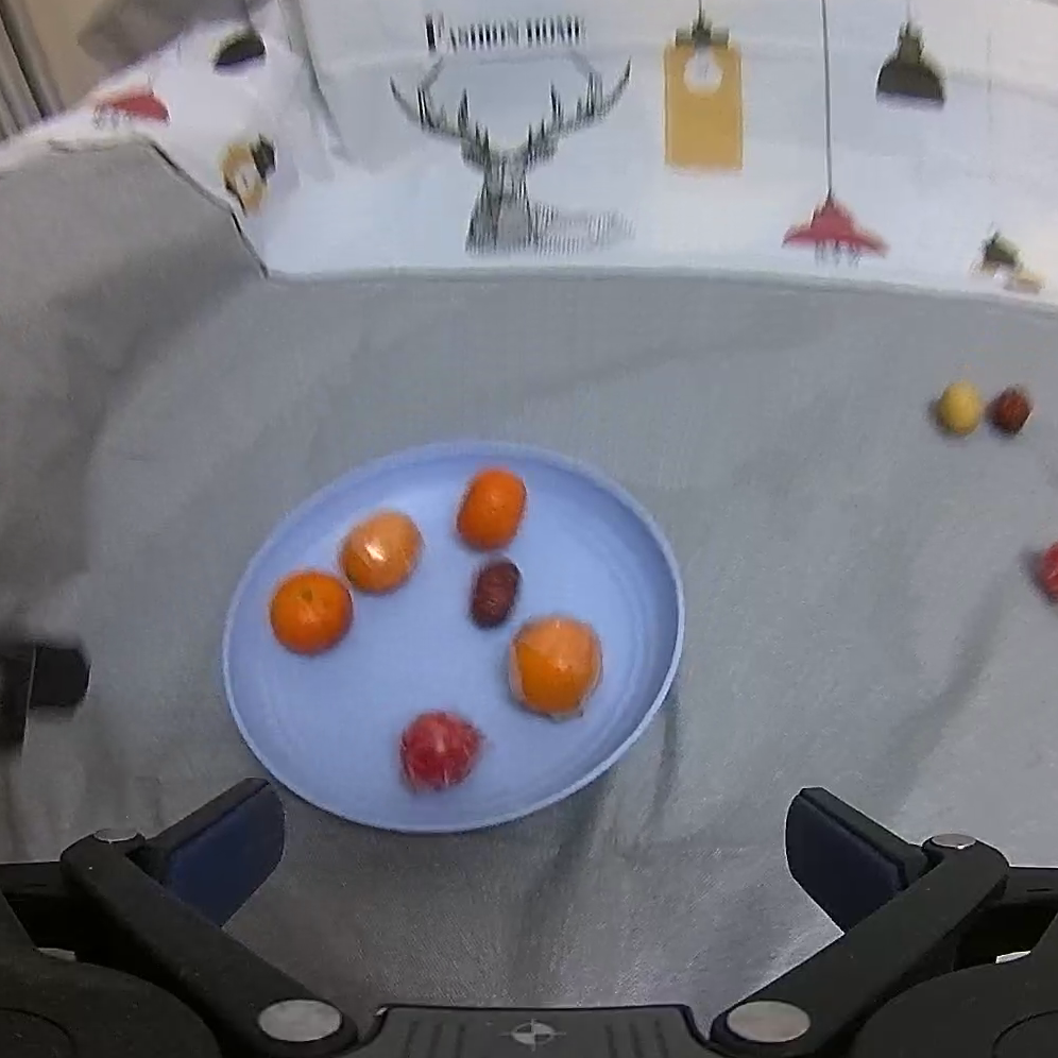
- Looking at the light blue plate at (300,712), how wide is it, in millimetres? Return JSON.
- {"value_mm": 198}
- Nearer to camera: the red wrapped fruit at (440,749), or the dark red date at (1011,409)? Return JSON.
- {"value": "red wrapped fruit"}
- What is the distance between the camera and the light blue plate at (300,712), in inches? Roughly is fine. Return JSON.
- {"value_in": 13}
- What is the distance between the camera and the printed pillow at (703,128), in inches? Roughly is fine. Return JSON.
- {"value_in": 21}
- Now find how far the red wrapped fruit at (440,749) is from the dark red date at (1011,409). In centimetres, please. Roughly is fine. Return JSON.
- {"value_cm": 37}
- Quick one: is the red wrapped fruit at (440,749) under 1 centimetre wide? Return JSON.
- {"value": false}
